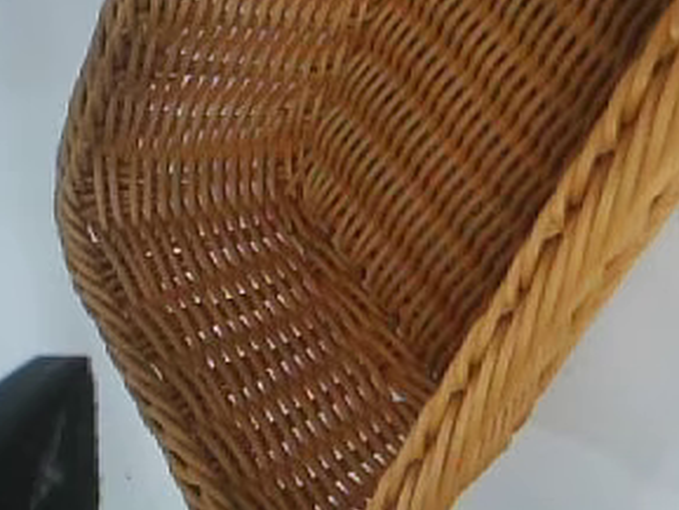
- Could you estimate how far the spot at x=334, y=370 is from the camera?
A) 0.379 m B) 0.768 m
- A) 0.379 m
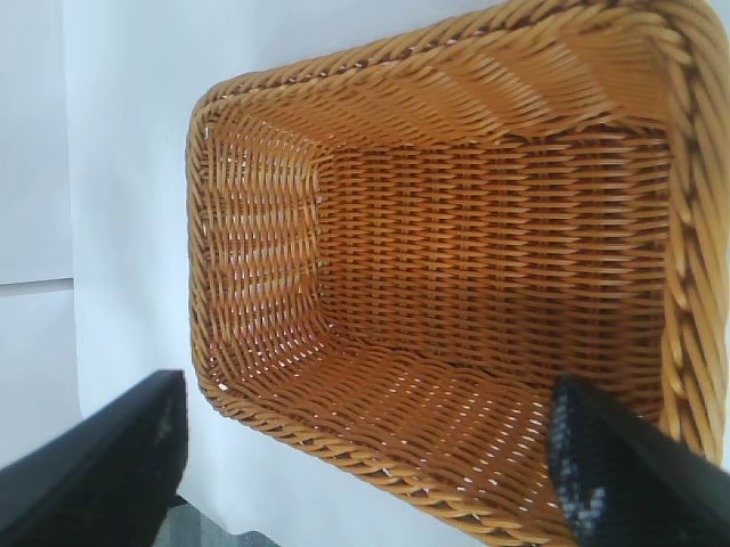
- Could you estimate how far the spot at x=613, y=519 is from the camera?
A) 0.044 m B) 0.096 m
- B) 0.096 m
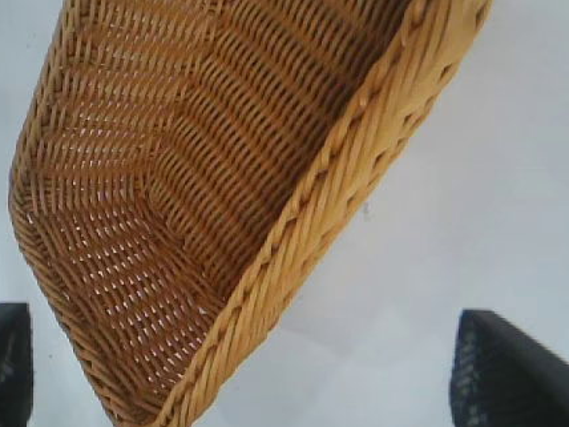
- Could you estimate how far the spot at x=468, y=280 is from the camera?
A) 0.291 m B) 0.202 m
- A) 0.291 m
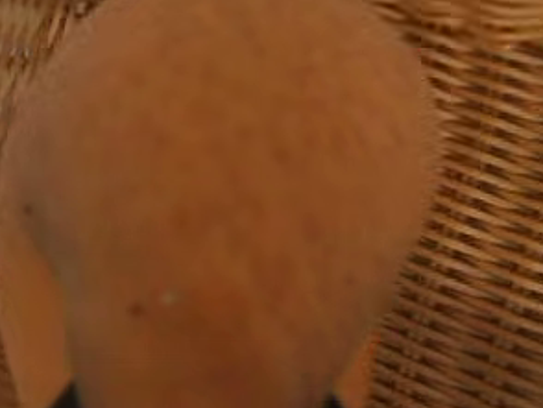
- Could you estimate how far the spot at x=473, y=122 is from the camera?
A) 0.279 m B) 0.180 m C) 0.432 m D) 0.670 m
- A) 0.279 m
